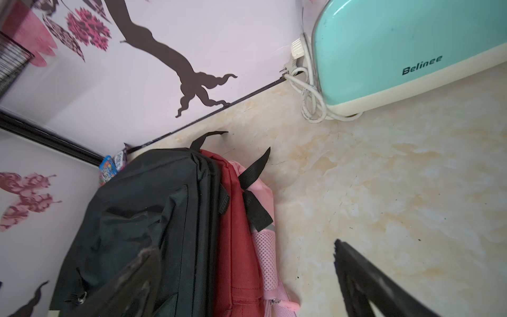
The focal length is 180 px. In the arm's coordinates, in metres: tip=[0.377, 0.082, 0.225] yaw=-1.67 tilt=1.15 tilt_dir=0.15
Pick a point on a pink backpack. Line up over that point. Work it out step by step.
Pink backpack: at (277, 299)
Where the gripper would land: (323, 276)
Gap right in the image ≈ -0.060 m
Gap up in the image ≈ -0.025 m
Image right, in the arm's axes = (cos(yaw), sin(yaw)) = (cos(-1.67), sin(-1.67)) = (-0.099, -0.995)
Image up, in the arm's axes = (-sin(yaw), cos(yaw)) = (0.995, -0.099)
Move = gap right × image right + gap up × image up = -0.060 × (-0.099, -0.995) + (-0.025) × (0.995, -0.099) = (-0.019, 0.062) m
New position = tip + move = (0.377, 0.082) + (-0.019, 0.062) = (0.358, 0.144) m
Distance to move = √((-0.019)² + 0.062²) = 0.065 m
Lined up to begin with (within 0.02 m)? 0.065 ≥ 0.02, so no
